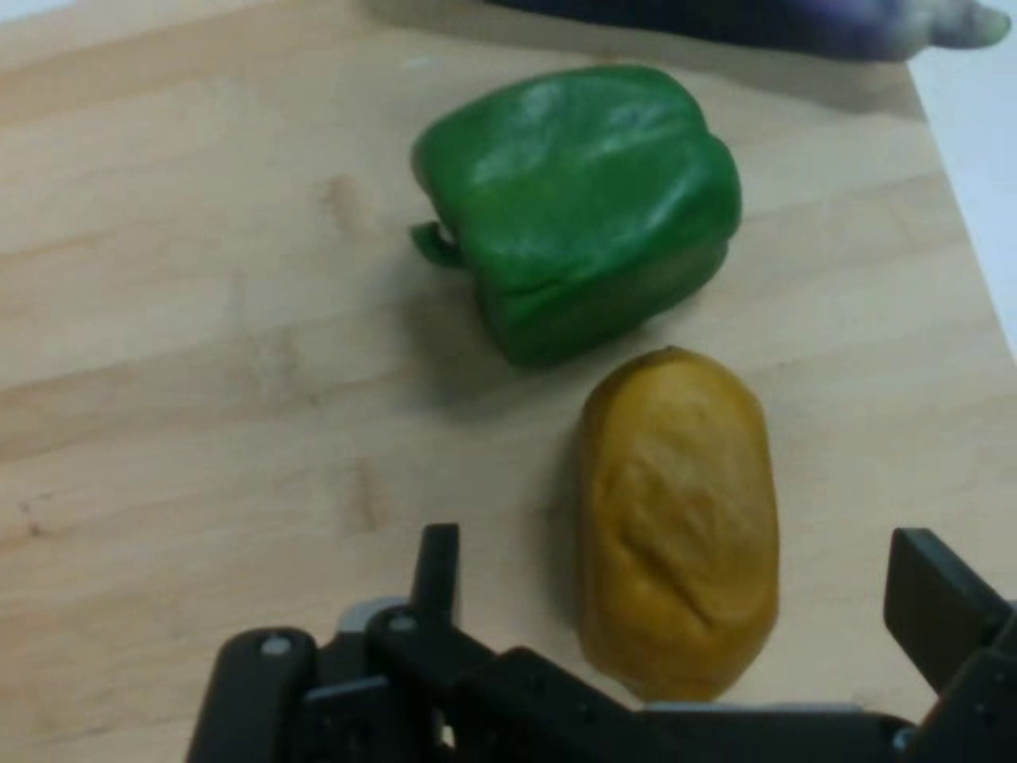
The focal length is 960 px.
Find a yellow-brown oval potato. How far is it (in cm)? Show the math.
Pixel: (680, 507)
Endpoints: (577, 523), (777, 523)
Size in the image = 777 - 577 = 200 px
True size ~ 4.9 cm
Depth = focal length * true size / size in the image = 960 * 4.9 / 200 = 23.5 cm
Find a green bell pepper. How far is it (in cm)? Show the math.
Pixel: (579, 199)
Endpoints: (466, 266), (704, 123)
Size in the image = sqrt((704 - 466)**2 + (266 - 123)**2) = 278 px
True size ~ 7.5 cm
Depth = focal length * true size / size in the image = 960 * 7.5 / 278 = 25.9 cm
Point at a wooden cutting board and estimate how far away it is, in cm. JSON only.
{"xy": [189, 320], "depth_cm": 31.8}
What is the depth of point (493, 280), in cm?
24.8
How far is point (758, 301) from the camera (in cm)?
30.1
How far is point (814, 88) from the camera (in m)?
0.32
